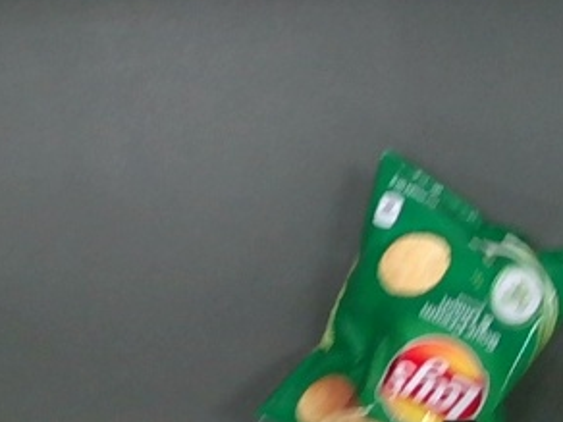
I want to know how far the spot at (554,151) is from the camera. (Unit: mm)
533 millimeters
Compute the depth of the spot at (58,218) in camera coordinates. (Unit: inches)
21.9 inches
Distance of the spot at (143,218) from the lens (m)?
0.554 meters
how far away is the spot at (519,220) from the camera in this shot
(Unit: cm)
53.8 centimeters
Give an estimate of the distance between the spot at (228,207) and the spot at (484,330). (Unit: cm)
19.8 centimeters
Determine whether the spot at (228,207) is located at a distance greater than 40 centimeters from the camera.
yes
